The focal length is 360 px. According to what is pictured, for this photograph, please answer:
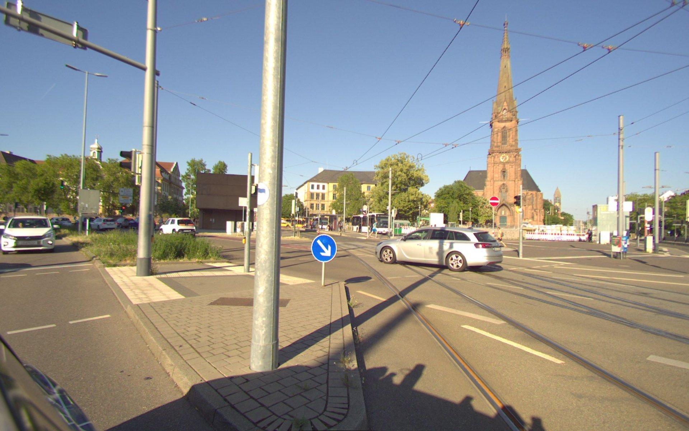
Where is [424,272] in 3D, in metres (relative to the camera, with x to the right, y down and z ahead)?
(2.83, 1.86, 11.90)

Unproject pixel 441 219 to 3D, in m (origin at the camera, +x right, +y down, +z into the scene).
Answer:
(18.42, 0.88, 64.42)

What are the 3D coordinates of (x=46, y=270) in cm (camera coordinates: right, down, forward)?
(-832, 155, 1019)

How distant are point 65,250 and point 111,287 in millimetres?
11325

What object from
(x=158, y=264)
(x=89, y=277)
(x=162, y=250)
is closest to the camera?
(x=89, y=277)

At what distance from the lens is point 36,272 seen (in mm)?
9967

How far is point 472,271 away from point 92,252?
1396 cm

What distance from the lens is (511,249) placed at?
11.3 meters

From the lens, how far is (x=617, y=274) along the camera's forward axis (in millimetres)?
12354

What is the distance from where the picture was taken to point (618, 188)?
1985 centimetres

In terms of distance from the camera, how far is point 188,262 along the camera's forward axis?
41.8 feet

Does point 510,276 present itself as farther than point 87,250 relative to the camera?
No

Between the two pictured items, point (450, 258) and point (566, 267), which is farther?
point (566, 267)

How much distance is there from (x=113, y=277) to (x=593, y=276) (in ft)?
47.5

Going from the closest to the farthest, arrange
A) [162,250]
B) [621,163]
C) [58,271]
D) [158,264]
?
[58,271], [158,264], [162,250], [621,163]

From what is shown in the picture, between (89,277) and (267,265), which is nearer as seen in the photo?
(89,277)

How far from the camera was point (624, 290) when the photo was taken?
30.1 ft

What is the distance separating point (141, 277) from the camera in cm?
896

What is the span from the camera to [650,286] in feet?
32.7

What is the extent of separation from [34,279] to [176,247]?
16.1 feet

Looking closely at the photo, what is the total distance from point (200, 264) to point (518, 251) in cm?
1072

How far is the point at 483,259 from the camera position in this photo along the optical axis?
11.2m

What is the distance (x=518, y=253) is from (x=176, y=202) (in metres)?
68.2
